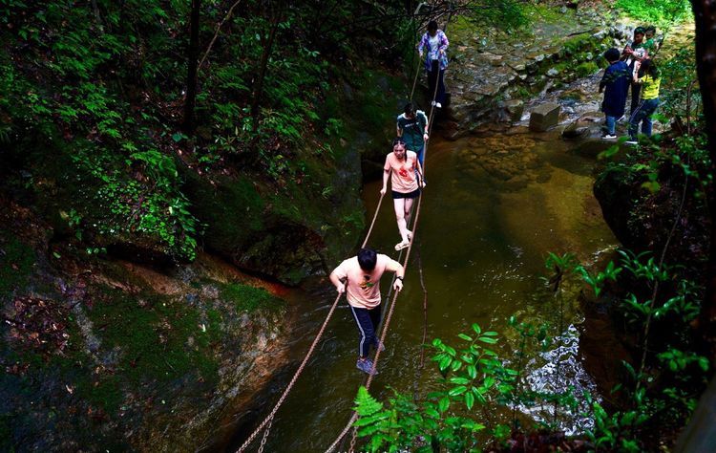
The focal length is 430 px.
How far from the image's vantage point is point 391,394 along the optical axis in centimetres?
500

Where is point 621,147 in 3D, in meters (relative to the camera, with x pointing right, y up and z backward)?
(5.71, 1.70, -9.24)

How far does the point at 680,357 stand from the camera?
7.23ft

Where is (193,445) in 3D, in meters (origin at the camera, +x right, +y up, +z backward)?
(-1.70, -2.26, -4.40)

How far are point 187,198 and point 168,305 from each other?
1.48m

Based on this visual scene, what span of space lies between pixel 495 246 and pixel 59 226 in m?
6.13

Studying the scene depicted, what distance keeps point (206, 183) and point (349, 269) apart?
8.72 feet

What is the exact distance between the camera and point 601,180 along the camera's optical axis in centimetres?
593

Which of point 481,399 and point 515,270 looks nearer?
point 481,399

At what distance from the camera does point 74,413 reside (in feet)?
12.8

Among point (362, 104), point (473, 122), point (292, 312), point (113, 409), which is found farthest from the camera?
point (473, 122)

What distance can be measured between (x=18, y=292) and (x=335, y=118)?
20.4 feet

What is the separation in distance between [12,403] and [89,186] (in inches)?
91.7

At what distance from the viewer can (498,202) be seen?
8445 millimetres

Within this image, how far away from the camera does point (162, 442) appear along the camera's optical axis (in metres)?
4.26

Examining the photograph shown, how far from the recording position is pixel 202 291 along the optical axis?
5.41 m

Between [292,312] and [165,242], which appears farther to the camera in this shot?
[292,312]

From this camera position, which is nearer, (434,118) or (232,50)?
(232,50)

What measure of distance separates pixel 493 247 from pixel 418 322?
2202 millimetres

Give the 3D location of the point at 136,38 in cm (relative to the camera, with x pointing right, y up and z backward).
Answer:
(-329, 279, -636)

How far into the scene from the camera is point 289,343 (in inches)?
225

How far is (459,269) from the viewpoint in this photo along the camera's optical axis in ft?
22.0

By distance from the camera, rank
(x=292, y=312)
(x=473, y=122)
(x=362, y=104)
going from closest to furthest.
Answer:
(x=292, y=312)
(x=362, y=104)
(x=473, y=122)
